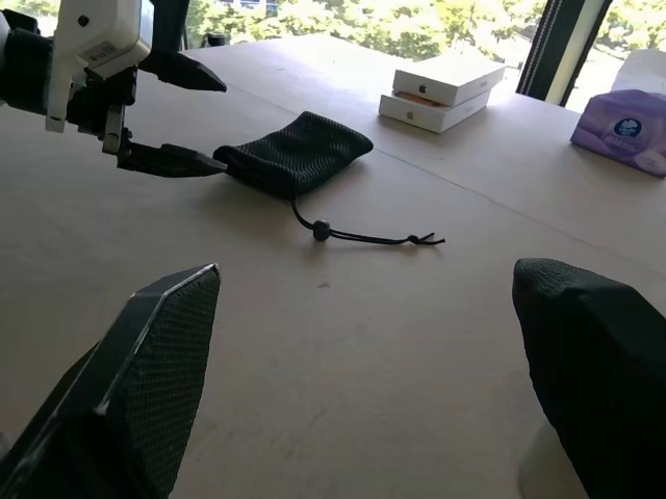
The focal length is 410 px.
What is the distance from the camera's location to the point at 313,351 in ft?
0.759

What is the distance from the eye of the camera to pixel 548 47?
0.751m

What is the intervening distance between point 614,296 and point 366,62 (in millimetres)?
732

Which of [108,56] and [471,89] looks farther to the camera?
[471,89]

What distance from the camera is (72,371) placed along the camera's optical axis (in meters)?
0.061

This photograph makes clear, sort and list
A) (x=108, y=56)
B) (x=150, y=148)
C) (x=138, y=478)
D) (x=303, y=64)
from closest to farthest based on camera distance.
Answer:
(x=138, y=478), (x=108, y=56), (x=150, y=148), (x=303, y=64)

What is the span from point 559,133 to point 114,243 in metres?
0.540

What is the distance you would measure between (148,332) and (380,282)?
8.86 inches

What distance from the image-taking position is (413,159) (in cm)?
44.3

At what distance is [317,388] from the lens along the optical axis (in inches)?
8.39

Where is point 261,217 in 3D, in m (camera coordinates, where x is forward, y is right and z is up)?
(0.332, -0.054, 0.026)

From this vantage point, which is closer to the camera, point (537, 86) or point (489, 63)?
point (489, 63)

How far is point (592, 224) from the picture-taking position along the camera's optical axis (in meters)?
0.368

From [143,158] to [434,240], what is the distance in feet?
0.740

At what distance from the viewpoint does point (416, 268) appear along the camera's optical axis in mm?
296

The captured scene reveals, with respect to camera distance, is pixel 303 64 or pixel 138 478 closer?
pixel 138 478

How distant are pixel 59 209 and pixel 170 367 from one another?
304 mm

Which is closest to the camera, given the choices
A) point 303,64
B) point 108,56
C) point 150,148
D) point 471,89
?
point 108,56

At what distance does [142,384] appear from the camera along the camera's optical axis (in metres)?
0.062

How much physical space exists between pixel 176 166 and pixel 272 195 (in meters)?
0.084

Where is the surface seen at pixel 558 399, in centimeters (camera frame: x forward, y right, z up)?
(7.6, 4.2, -2.8)

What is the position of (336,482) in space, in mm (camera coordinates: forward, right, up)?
(177, 3, -101)

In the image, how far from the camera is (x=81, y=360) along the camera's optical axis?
2.46 inches
